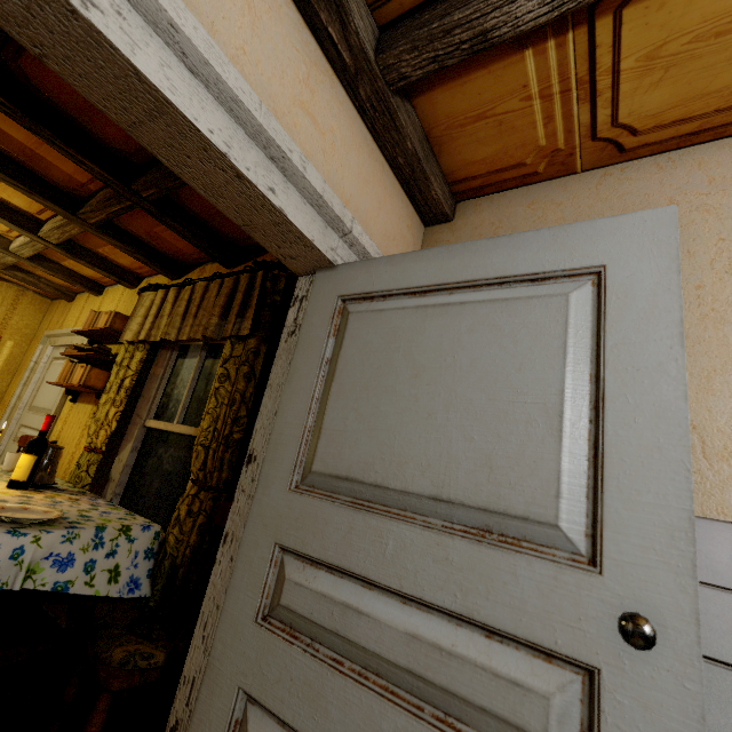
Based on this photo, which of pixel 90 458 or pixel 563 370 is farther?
pixel 90 458

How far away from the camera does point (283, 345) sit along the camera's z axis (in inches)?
57.4

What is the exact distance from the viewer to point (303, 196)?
1255 millimetres

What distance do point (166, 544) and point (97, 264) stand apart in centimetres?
302

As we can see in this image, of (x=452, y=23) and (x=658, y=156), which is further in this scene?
(x=658, y=156)

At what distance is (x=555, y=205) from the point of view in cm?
174

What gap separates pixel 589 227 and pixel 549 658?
3.24 feet

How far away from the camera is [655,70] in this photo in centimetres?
129

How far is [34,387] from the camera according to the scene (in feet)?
15.1

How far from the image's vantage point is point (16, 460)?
2816mm

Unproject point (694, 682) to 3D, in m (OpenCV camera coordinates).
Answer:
(0.53, 0.51, 0.59)

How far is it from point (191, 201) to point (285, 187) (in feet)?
5.71

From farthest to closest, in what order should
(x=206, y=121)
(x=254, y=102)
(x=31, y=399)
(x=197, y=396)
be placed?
(x=31, y=399) → (x=197, y=396) → (x=254, y=102) → (x=206, y=121)

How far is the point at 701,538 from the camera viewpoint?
109 centimetres

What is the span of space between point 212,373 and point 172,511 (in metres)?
0.99

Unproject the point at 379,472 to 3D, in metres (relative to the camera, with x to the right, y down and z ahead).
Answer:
(0.04, 0.30, 1.01)

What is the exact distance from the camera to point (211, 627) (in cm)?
115

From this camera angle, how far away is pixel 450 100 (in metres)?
1.53

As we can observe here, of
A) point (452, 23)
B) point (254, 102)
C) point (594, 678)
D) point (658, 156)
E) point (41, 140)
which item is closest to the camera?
point (594, 678)

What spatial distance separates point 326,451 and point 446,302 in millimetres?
583

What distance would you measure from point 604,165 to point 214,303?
243 cm

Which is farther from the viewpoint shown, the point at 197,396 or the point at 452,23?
the point at 197,396

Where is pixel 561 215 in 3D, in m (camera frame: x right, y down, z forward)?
(0.91, -0.70, 1.70)
